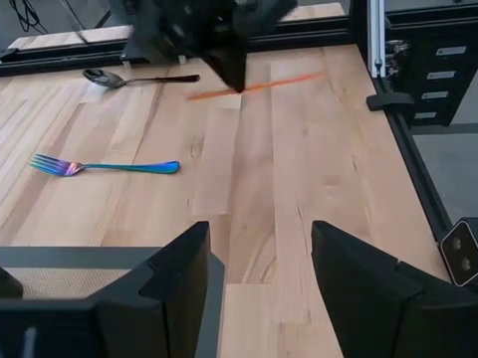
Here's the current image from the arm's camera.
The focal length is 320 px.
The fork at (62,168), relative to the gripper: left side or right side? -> left
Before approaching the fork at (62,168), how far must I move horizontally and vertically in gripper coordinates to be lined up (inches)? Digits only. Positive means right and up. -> -9.5, -2.9
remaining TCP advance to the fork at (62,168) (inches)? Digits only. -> 12.3
